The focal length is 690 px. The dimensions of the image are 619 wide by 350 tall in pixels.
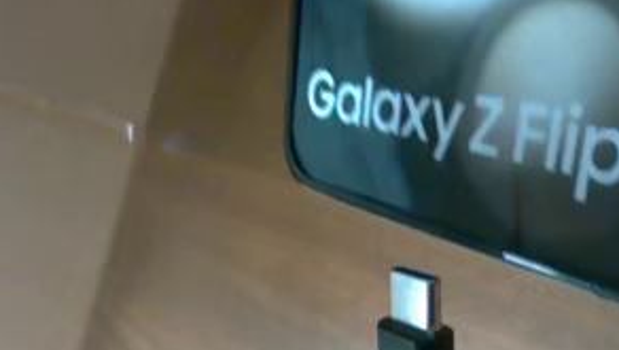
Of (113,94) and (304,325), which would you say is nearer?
(304,325)

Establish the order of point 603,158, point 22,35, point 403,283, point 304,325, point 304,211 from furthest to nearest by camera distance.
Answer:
1. point 22,35
2. point 304,211
3. point 304,325
4. point 403,283
5. point 603,158

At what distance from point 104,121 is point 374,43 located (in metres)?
0.791

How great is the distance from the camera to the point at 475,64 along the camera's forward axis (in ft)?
0.253

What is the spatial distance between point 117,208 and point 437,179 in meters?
0.817

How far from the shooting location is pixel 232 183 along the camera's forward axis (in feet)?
2.177

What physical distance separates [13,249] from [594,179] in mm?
830

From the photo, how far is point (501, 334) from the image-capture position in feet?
1.213

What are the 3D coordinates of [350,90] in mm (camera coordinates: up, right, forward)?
(11, 6, 93)

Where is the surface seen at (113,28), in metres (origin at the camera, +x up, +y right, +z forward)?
(0.161, -0.212, 0.833)

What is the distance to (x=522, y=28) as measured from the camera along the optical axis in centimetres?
7.2

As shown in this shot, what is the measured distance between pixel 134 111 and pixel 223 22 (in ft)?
0.545

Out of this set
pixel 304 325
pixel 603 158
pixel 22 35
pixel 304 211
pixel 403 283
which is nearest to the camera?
pixel 603 158

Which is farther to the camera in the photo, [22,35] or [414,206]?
[22,35]

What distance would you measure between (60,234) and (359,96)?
800 millimetres

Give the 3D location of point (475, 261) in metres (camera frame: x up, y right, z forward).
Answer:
(-0.052, 0.100, 0.399)

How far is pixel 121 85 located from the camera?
847mm

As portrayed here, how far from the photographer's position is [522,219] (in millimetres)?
73

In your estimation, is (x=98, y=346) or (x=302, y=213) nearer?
(x=302, y=213)

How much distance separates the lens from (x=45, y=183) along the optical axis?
822mm

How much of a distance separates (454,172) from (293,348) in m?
0.463

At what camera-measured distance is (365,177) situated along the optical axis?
0.300ft

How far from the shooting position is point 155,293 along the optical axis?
0.735 meters
